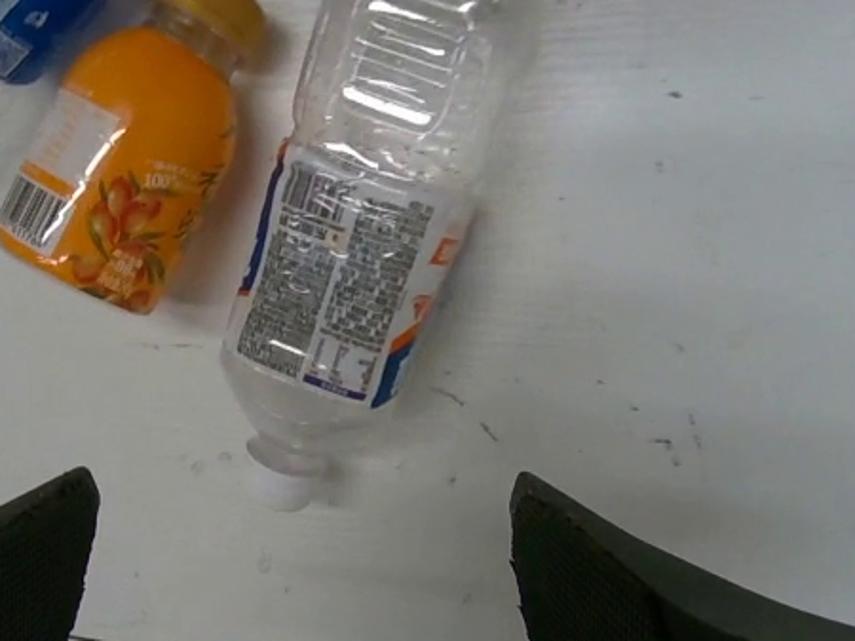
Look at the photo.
The bottle near column 418, row 50 lies ahead of the gripper tips, along the gripper axis, by 13.8 cm.
The left-right offset of the bottle near column 418, row 50 with respect to the end effector is 3.1 cm right.
